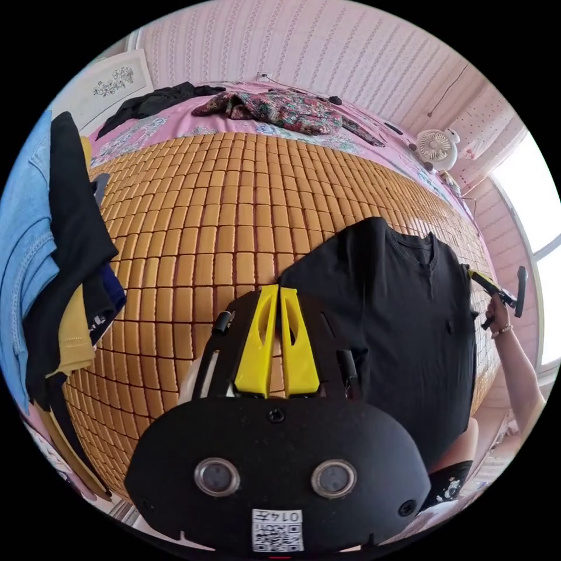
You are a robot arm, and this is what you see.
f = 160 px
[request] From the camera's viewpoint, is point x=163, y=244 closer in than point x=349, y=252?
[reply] Yes.
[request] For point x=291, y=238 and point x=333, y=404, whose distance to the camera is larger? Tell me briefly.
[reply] My answer is point x=291, y=238.
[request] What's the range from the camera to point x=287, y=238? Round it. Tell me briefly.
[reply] About 22 centimeters.
